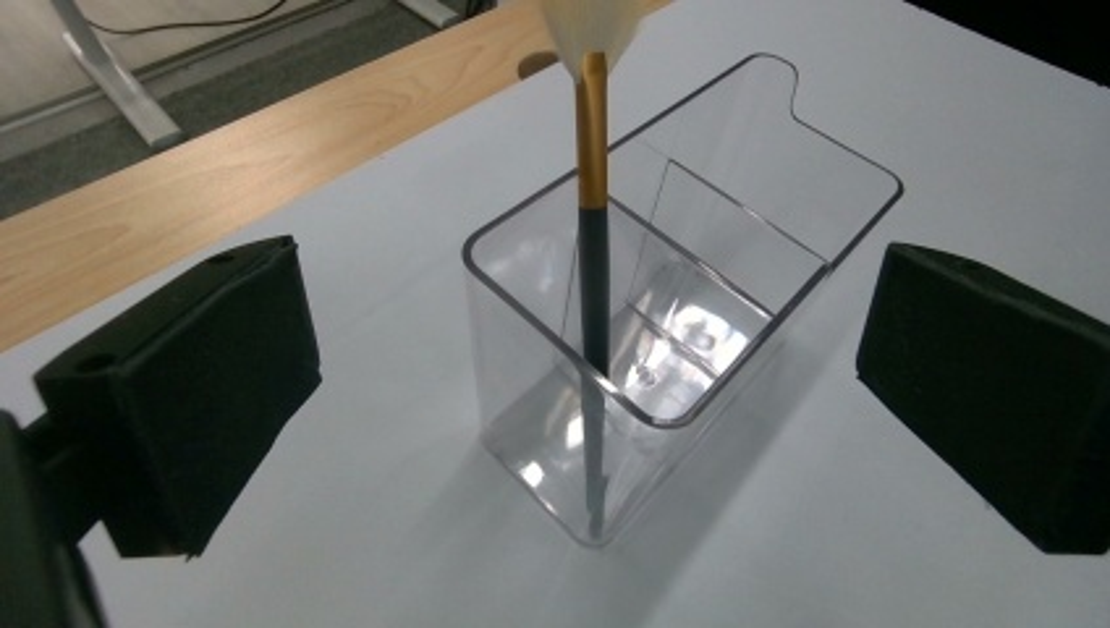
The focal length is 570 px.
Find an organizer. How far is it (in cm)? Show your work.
Location: (708, 215)
Endpoints: (481, 442), (820, 134)
Size in the image = √((820 - 481)² + (442 - 134)²) = 458 px
Physical size ≈ 15.2 cm
Distance from the camera = focal length · physical size / size in the image = 570 · 15.2 / 458 = 18.9 cm
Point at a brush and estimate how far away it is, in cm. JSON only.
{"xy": [595, 32], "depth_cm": 12.2}
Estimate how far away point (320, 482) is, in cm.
19.3
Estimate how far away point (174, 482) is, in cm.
6.1
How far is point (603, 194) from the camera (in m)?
0.139
